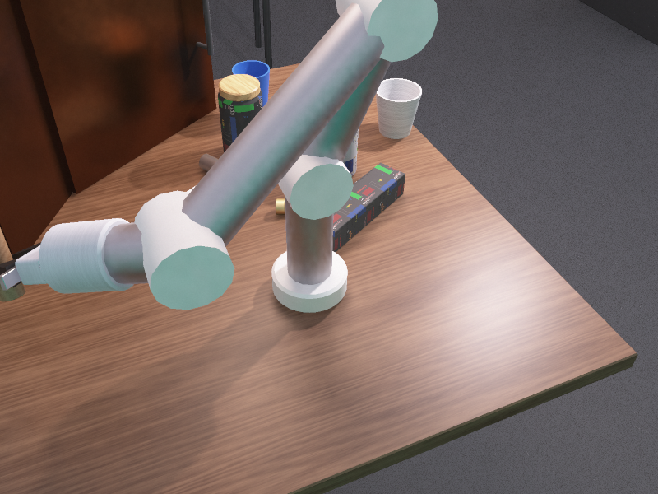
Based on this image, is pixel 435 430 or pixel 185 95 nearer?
pixel 435 430

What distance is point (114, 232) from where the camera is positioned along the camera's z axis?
669mm

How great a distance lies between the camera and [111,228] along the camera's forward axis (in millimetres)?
676

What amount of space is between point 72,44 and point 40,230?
27.9 cm

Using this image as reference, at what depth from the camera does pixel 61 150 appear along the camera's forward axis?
3.452ft

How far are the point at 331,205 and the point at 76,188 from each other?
49.9 centimetres

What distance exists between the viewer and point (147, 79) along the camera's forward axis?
113.1 cm

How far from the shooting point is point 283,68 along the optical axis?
4.711ft

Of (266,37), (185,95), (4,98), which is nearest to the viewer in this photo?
(4,98)

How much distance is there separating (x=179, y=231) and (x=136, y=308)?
339 mm

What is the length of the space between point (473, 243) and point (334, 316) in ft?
0.86

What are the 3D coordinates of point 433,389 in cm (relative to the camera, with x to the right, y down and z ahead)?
(12.8, 17.4, 83.6)

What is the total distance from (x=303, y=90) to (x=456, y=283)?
419mm

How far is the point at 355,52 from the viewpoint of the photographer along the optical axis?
2.245 feet

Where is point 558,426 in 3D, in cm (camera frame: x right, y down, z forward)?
(55.5, 43.2, 164.5)

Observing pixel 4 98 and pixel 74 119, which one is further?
pixel 74 119

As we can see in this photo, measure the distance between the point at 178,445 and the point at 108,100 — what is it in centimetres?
57.9

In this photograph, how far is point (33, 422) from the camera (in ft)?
2.60

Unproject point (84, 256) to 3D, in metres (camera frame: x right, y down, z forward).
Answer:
(-0.238, 0.009, 0.663)

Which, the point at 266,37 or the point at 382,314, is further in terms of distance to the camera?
the point at 266,37

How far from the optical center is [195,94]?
1.24m

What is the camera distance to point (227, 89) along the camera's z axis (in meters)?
1.09

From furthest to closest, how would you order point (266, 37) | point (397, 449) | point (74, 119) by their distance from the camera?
point (266, 37), point (74, 119), point (397, 449)
